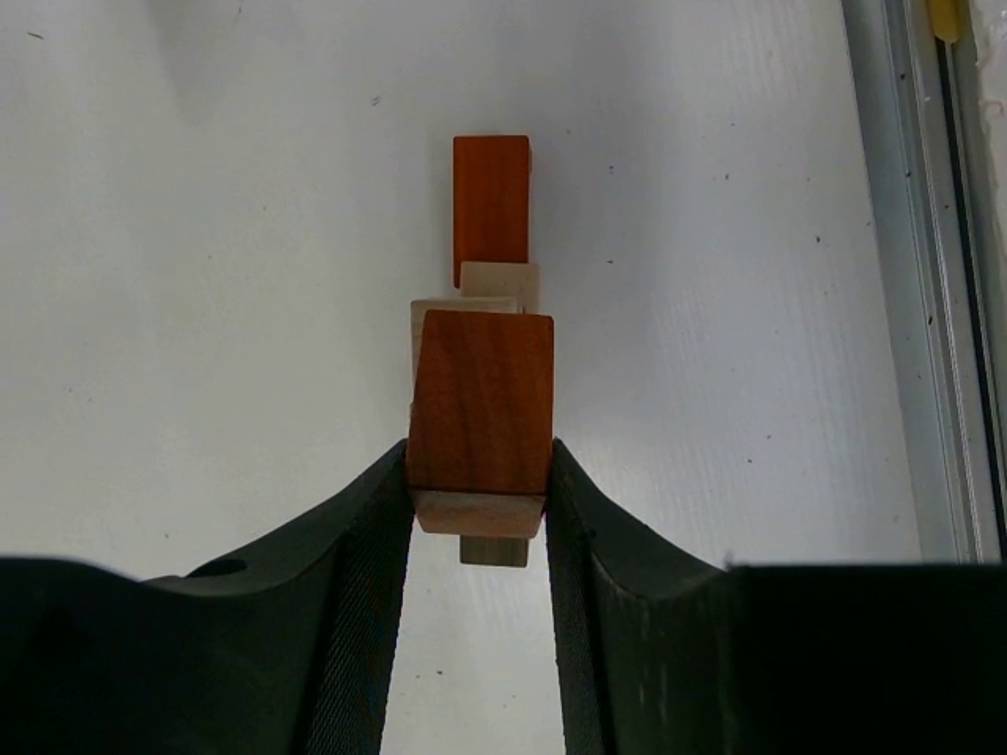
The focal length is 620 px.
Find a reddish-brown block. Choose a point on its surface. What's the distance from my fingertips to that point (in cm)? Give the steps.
Where the fingertips would meet: pixel (478, 452), depth ≈ 14.9 cm
Reddish-brown block: pixel (491, 164), depth ≈ 24.2 cm
Ahead = object depth − fingertip depth = 24.2 − 14.9 = 9.3 cm
Right of the fingertips ≈ 0.1 cm
Down from the fingertips ≈ -10.2 cm
Distance = √(ahead² + right² + down²) = √(9.3² + 0.1² + (-10.2)²) = 13.8 cm
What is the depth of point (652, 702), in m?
0.053
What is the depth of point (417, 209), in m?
0.276
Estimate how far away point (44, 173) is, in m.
0.288
